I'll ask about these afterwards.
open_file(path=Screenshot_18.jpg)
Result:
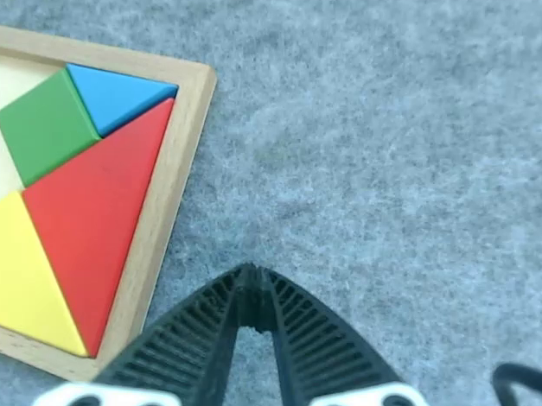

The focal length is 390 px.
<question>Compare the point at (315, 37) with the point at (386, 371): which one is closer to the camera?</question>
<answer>The point at (386, 371), by the look of it.</answer>
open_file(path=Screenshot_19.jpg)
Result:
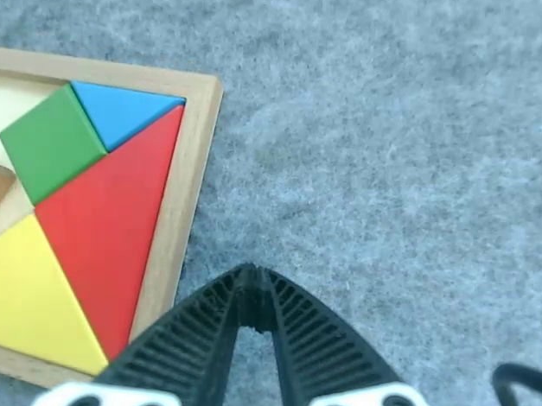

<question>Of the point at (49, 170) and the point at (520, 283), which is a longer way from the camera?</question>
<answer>The point at (49, 170) is deeper.</answer>
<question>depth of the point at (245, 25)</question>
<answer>0.151m.</answer>
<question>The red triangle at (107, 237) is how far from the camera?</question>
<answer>That's 0.138m.</answer>
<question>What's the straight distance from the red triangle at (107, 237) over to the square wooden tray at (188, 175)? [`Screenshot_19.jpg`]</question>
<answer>Roughly 0.035m.</answer>
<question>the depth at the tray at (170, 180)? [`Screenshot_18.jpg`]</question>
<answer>The depth is 0.138m.</answer>
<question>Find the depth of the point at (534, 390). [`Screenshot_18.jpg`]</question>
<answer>It's 0.117m away.</answer>
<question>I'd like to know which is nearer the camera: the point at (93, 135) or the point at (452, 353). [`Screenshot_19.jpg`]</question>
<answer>That would be the point at (452, 353).</answer>
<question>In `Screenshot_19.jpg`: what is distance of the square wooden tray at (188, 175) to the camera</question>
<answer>0.137m or so.</answer>
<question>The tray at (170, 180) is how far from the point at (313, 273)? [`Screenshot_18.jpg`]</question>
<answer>Close to 0.059m.</answer>
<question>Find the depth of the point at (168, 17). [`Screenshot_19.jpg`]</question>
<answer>That's 0.158m.</answer>
